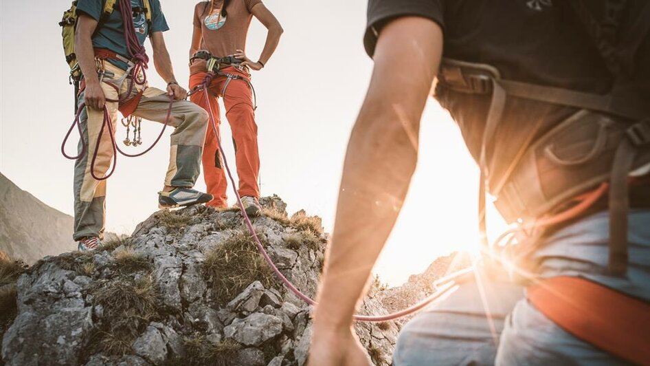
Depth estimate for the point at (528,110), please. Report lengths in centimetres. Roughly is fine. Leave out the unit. 64
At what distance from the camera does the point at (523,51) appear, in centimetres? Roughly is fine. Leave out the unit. 64
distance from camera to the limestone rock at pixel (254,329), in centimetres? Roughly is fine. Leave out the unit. 185
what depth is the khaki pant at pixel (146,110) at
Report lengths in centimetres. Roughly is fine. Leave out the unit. 241
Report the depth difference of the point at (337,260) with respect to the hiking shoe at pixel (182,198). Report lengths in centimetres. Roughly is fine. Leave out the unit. -178
